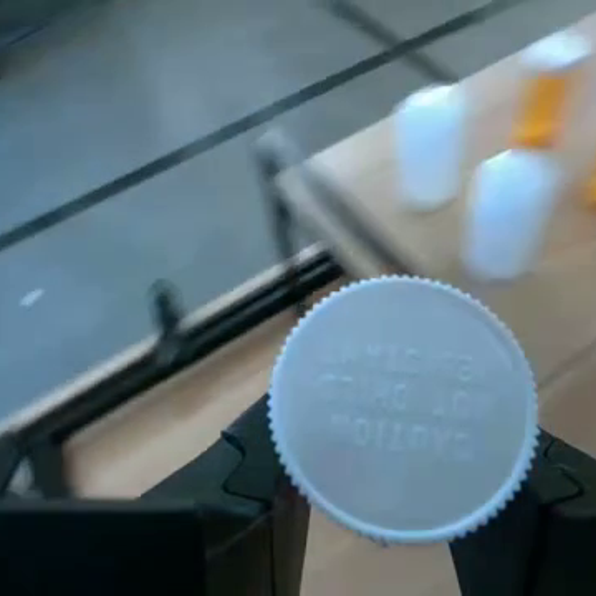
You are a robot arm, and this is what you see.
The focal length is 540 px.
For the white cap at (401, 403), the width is 3 centimetres.
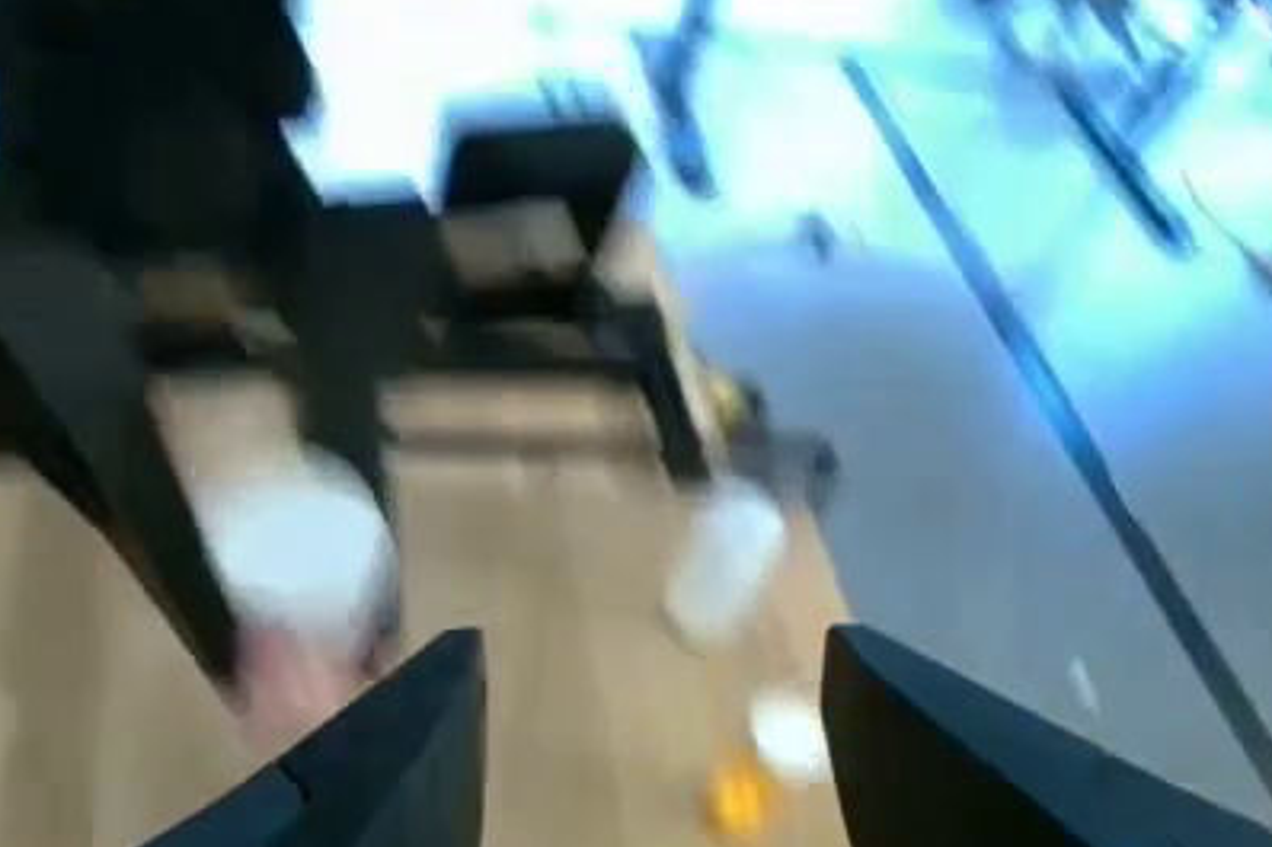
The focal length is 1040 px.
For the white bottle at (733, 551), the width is 3 centimetres.
